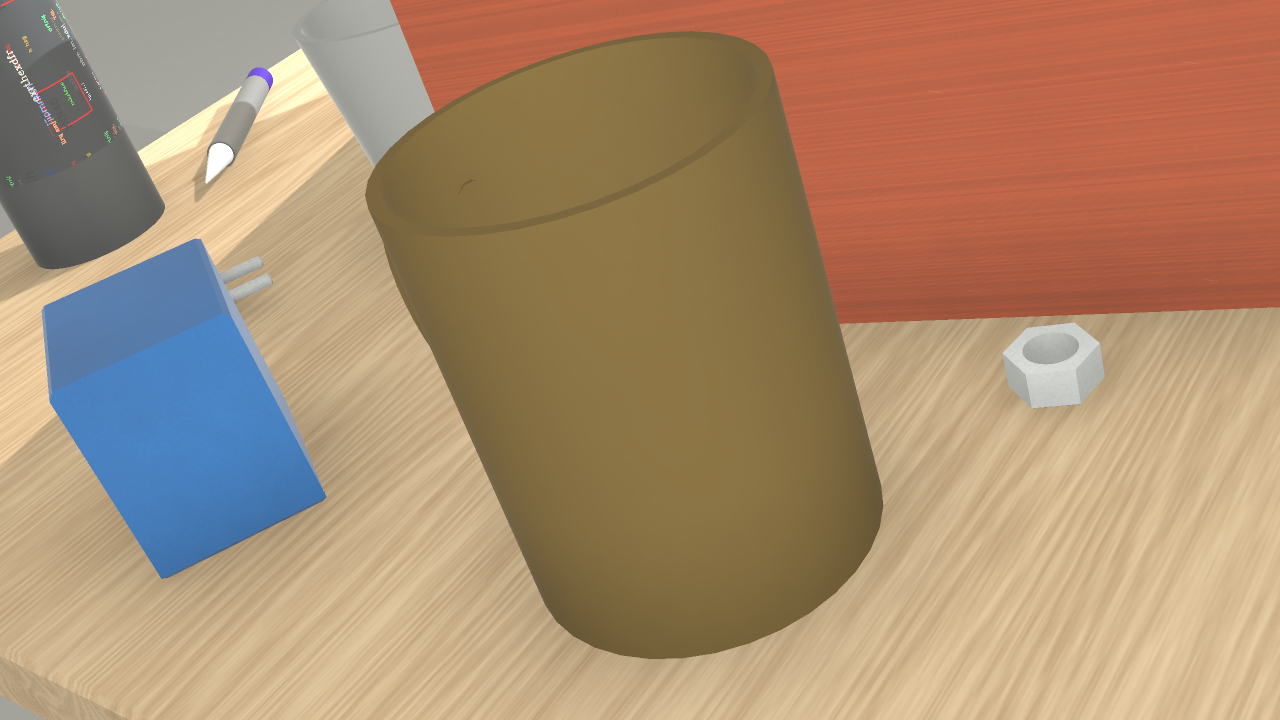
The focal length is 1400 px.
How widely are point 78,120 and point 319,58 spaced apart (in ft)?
0.54

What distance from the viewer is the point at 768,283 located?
0.861ft

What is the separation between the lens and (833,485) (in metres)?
0.29

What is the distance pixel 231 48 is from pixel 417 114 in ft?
10.66

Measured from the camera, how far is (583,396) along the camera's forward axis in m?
0.26

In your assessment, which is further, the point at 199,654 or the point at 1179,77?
the point at 199,654

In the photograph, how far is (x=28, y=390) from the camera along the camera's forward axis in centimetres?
50.4

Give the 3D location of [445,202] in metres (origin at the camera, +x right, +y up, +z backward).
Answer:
(-0.042, 0.034, -0.304)

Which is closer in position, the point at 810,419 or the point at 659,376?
the point at 659,376

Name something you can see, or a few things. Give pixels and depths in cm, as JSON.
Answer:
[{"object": "nut", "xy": [1054, 365], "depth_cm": 32.4}, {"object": "mug", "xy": [640, 338], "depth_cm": 25.3}]

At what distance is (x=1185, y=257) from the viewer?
1.100 feet

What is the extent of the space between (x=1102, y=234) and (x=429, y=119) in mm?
163

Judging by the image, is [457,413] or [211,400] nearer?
[211,400]

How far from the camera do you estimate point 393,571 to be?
350mm

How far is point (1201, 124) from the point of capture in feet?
1.03

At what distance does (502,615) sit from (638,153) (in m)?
0.11

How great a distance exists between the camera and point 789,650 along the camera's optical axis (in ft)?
0.95

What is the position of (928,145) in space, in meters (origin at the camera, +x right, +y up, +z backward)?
(0.070, 0.052, -0.342)
